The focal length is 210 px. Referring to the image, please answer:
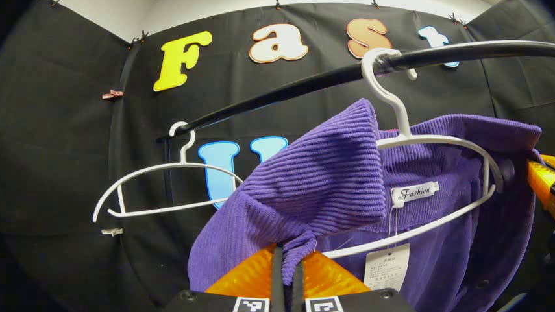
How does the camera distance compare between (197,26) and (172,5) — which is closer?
(197,26)

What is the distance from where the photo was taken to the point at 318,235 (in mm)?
124

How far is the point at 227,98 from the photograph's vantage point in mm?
714

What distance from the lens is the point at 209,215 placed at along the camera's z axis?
68.5 cm

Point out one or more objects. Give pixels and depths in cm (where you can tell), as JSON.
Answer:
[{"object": "purple ribbed knit garment", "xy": [325, 182], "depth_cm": 11.2}, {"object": "black metal rail", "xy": [325, 82], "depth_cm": 18.0}, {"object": "white plastic hanger", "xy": [408, 139]}]

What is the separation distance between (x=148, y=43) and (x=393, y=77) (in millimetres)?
1212

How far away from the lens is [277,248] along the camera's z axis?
123 millimetres

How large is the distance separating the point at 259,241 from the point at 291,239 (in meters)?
0.02

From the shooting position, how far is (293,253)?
4.57 inches

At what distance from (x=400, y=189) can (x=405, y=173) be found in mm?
16

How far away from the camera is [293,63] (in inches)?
27.32

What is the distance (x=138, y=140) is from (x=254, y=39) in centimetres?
68.7

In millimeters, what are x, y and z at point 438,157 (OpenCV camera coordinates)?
(143, 4, 145)

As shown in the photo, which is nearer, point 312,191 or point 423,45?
point 312,191

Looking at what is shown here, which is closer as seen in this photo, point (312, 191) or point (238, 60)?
point (312, 191)

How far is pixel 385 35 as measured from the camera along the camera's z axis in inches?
25.86

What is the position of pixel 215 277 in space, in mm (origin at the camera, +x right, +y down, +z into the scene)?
(-42, 91, 110)

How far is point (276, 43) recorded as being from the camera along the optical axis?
707 millimetres
